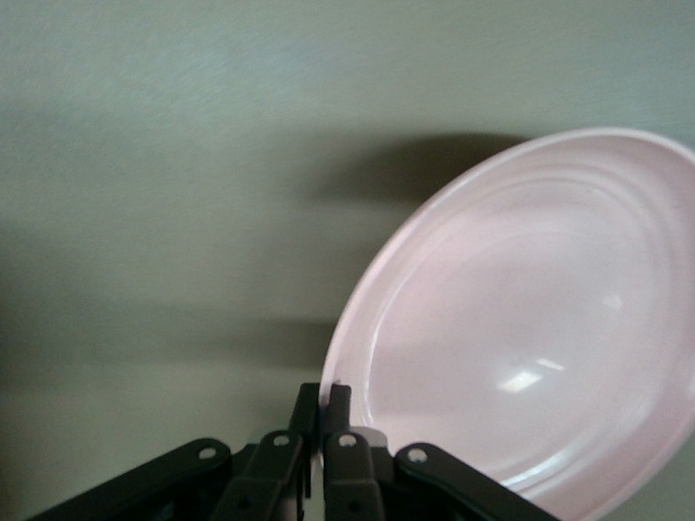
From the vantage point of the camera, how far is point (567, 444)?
0.651ft

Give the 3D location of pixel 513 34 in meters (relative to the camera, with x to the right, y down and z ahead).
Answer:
(0.065, -0.092, 0.166)

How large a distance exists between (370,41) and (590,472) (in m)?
0.216

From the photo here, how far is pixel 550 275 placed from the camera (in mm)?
172

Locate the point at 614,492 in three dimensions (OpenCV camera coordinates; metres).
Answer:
(0.121, 0.105, 0.192)

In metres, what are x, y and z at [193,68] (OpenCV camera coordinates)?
(-0.064, -0.080, 0.170)

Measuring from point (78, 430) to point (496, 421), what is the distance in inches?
8.66

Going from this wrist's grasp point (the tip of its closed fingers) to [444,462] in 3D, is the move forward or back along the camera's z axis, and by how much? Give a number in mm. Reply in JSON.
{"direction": "back", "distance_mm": 55}

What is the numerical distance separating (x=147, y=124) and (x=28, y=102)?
4.9cm

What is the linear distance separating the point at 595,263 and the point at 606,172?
4.1 cm

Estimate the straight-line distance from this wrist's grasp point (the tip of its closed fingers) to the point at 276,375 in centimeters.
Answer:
5.9

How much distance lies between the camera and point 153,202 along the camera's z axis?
18.8 cm

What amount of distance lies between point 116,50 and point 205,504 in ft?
0.558

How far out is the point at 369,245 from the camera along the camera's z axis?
194 mm

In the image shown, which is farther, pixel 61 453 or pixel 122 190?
pixel 61 453

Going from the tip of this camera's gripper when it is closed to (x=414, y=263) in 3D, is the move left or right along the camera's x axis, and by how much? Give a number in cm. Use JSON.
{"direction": "right", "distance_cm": 3.4}

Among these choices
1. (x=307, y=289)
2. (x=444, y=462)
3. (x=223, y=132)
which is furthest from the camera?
(x=307, y=289)

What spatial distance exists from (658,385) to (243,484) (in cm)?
18.7

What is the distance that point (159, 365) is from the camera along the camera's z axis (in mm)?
215

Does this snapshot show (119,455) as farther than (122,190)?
Yes

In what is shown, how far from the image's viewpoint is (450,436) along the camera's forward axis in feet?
0.625

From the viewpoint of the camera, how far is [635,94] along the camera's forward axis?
17.3cm

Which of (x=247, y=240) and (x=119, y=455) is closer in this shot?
(x=247, y=240)

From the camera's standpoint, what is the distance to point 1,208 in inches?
7.45

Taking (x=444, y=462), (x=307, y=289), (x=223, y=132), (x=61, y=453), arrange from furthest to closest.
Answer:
1. (x=61, y=453)
2. (x=307, y=289)
3. (x=223, y=132)
4. (x=444, y=462)

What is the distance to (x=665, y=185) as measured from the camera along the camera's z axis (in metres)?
0.151

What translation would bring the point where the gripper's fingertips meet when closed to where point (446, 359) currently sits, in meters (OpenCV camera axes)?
(0.051, -0.022, 0.016)
